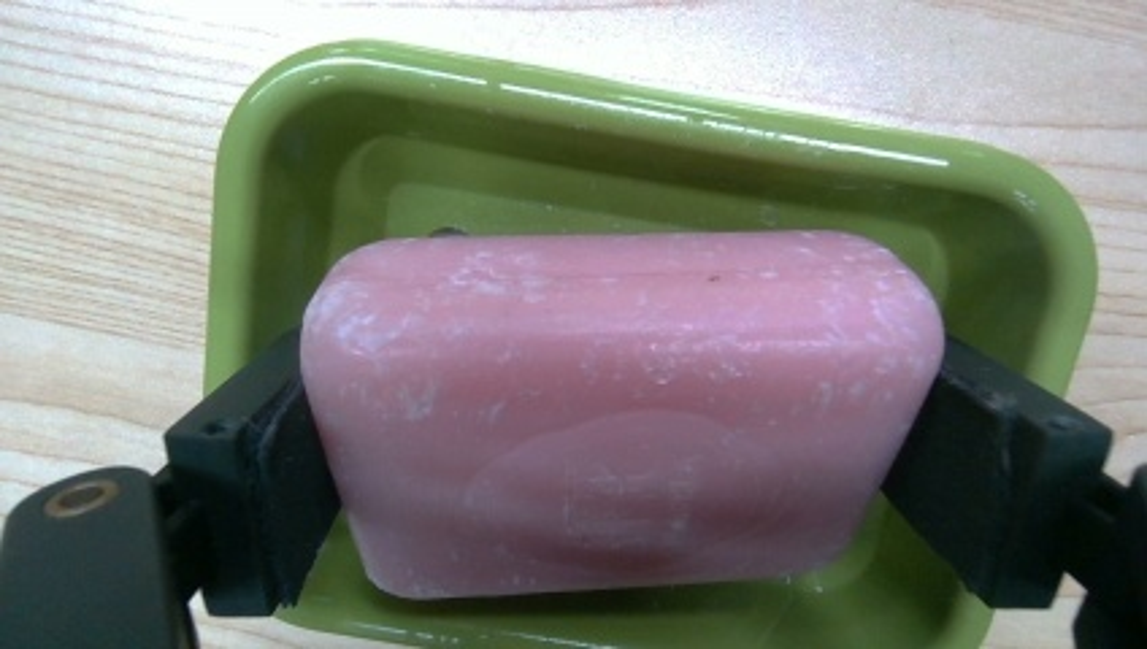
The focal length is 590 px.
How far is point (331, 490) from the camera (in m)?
0.08
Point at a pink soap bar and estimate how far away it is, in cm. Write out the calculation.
Position in the image: (615, 406)
Edges: (316, 420), (919, 408)
Span in the image = sqrt((919 - 316)^2 + (420 - 408)^2) = 603 px
Physical span ≈ 7.1 cm
Depth = focal length * physical span / span in the image = 590 * 7.1 / 603 = 6.9 cm
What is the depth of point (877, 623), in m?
0.10
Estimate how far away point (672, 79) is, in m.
0.11
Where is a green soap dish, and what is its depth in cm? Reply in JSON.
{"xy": [393, 141], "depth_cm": 9.9}
